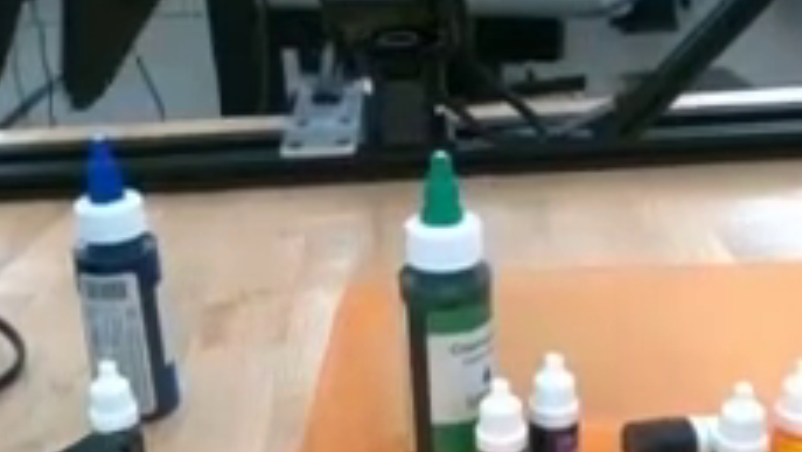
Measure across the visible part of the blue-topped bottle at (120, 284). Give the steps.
True size ≈ 11.2 cm
Edge pixels: (100, 141), (137, 404)
Apparent size = √((137 - 100)² + (404 - 141)²) = 266 px
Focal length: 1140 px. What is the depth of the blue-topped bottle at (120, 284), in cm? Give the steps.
Depth = focal length · true size / apparent size = 1140 · 11.2 / 266 = 48.0 cm
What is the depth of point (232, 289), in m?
0.594
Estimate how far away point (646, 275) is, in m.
0.564
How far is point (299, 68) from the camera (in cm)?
109.7
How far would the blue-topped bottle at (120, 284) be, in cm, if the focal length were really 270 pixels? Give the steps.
Depth = focal length · true size / apparent size = 270 · 11.2 / 266 = 11.4 cm
